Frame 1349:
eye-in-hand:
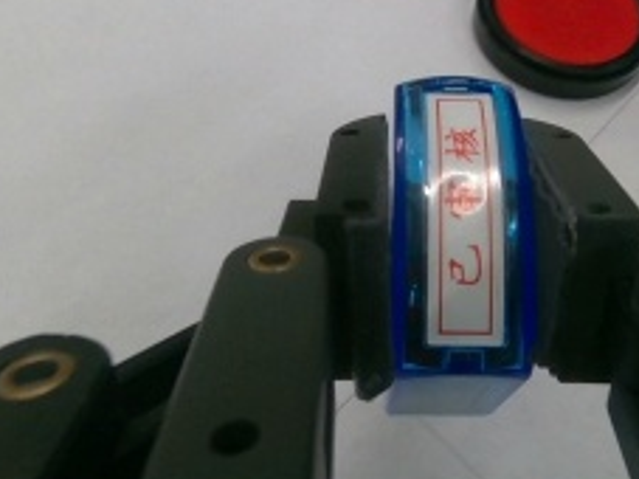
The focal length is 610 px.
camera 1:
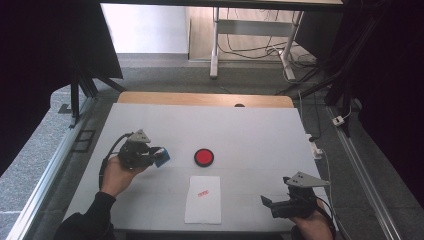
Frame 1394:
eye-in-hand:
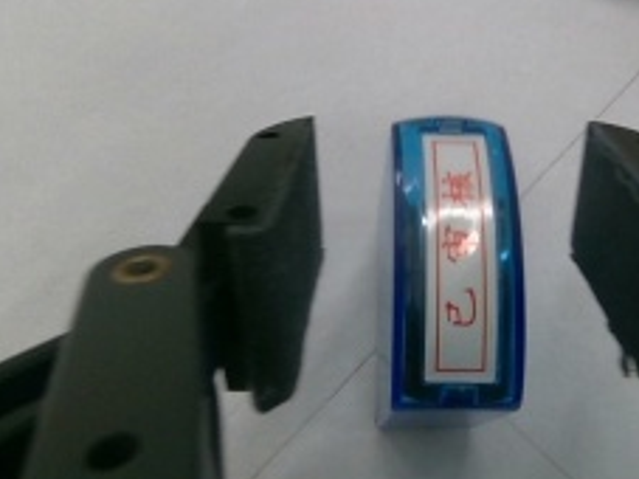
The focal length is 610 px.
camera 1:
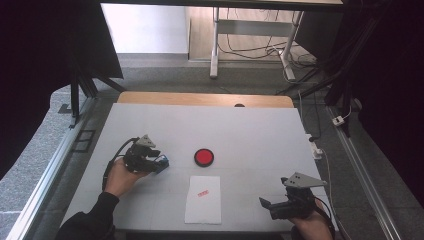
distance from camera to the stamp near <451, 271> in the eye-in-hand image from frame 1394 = 3.4 inches
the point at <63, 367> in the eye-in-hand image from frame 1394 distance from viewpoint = 2.6 inches
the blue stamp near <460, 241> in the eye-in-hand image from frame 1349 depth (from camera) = 3.7 inches
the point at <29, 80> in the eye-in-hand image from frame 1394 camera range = 6.4 inches
